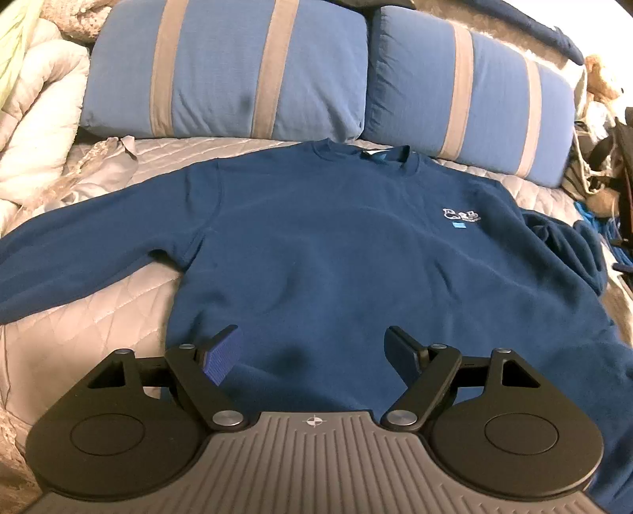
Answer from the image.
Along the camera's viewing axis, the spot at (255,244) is 27.0cm out.
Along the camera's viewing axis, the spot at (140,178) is 40.1cm out.
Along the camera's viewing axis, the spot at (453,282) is 27.4cm out.
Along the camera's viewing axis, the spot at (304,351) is 19.9cm out.
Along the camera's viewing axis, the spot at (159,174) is 39.3cm out.
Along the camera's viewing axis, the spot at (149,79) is 40.4cm out.
